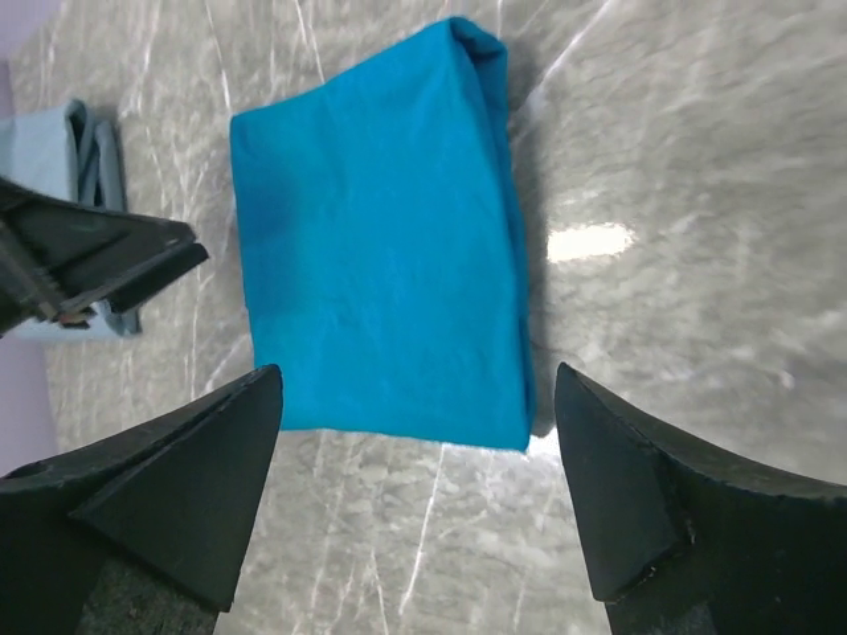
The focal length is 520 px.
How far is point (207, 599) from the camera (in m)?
0.102
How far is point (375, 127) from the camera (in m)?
0.313
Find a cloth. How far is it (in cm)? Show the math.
Pixel: (380, 224)
Edge pixels: (364, 63), (400, 435)
Size in the image = sqrt((400 - 364)^2 + (435 - 63)^2) = 374 px
Actual size ≈ 22.6 cm
Distance from the camera = focal length * actual size / size in the image = 520 * 22.6 / 374 = 31.4 cm
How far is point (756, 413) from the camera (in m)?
0.237
